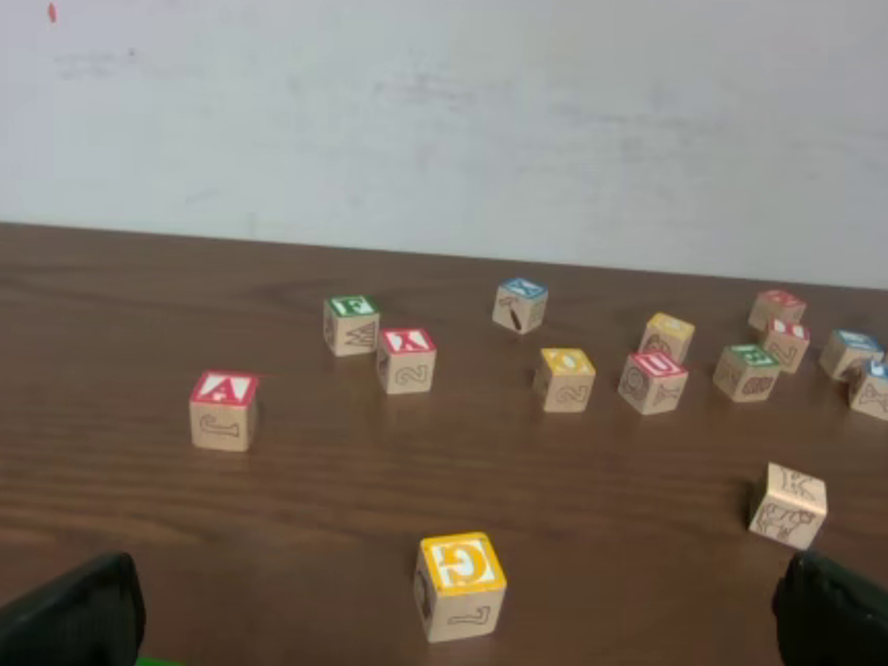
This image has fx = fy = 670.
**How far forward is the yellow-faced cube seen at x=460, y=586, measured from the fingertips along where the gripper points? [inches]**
5.1 inches

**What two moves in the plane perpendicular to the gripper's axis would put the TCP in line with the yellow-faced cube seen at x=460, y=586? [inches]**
0.1 inches right / 5.1 inches down

